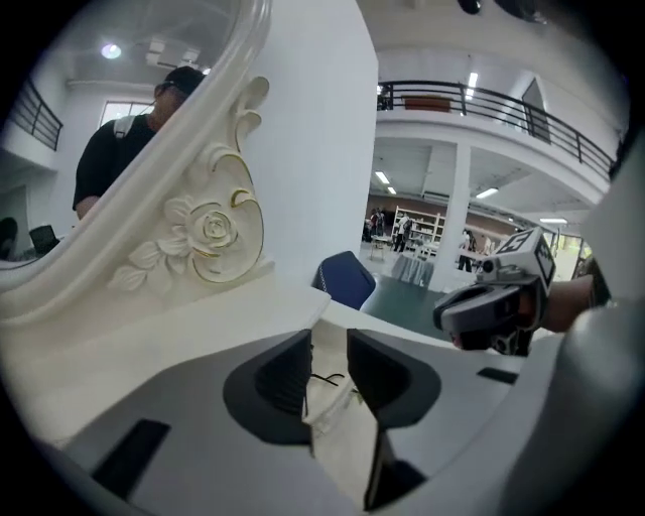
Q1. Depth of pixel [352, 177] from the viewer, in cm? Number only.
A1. 57.9

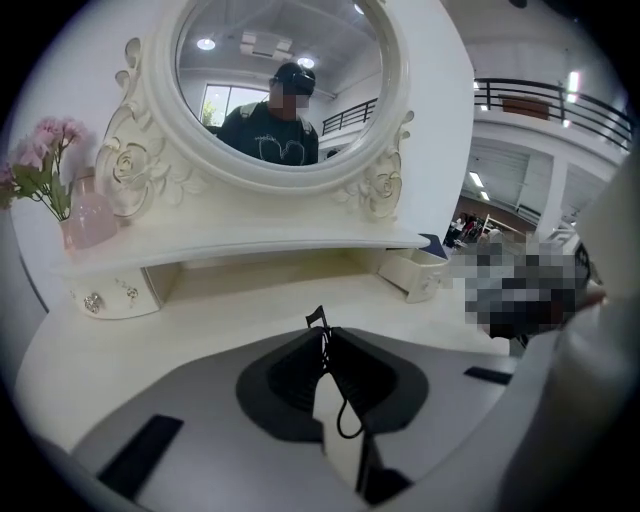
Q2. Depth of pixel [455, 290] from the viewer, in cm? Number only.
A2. 32.8

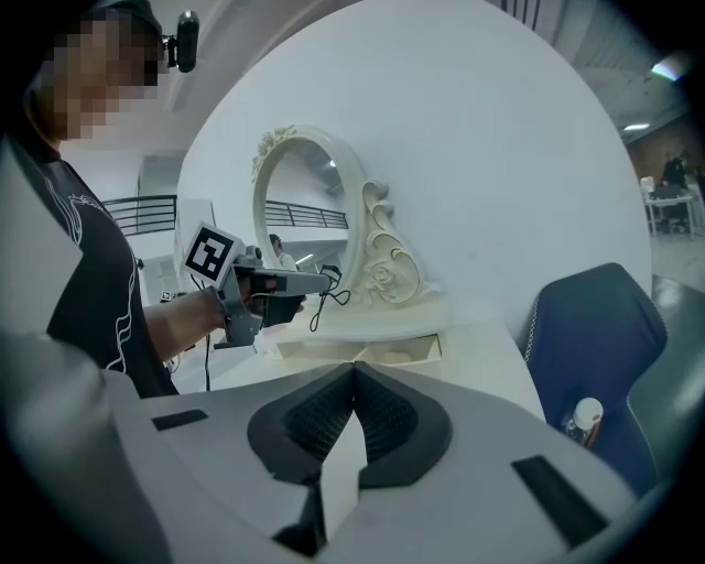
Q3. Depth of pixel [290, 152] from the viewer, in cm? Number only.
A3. 51.6

